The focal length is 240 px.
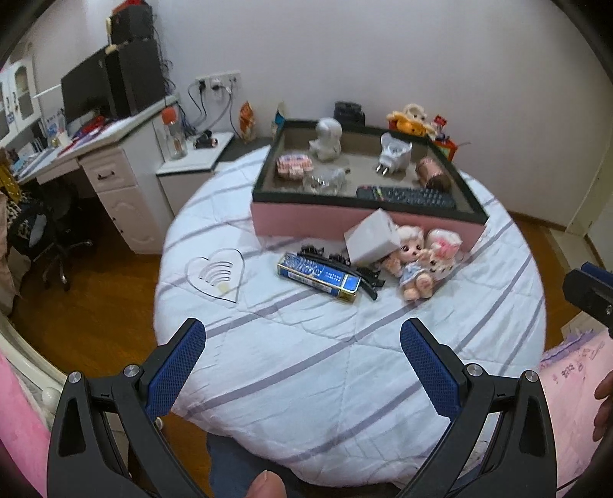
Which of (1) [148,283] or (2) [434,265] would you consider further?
(1) [148,283]

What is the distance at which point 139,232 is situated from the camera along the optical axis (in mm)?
1019

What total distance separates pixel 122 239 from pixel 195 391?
5.123 ft

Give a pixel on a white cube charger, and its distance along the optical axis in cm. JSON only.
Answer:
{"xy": [369, 239], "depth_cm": 22.1}

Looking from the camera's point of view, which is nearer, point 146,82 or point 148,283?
point 146,82

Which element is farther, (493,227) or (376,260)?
(493,227)

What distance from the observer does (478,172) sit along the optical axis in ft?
4.00

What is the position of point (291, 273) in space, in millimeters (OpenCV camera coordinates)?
(-9, 21, 227)

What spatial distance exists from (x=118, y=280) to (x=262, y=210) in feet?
4.28

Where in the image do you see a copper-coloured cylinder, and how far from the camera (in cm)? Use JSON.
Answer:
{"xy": [433, 174], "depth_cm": 30.1}

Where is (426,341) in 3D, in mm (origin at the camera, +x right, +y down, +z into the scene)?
(53, 37, 84)

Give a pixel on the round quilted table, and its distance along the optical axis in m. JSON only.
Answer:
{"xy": [306, 363], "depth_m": 0.176}

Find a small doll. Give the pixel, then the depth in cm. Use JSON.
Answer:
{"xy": [412, 257], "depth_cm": 21.2}

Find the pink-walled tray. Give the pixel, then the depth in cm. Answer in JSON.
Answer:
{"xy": [306, 222], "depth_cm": 25.2}

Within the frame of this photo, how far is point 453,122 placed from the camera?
1002 millimetres

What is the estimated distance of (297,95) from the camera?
1006 mm

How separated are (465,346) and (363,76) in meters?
1.21

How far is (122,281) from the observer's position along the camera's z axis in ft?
3.45

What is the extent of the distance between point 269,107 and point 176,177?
0.59 m

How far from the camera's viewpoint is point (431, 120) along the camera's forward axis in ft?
3.37

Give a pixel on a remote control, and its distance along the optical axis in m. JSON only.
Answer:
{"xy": [405, 195], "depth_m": 0.296}

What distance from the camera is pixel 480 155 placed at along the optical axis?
1123 millimetres

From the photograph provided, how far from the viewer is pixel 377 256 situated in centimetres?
22.4
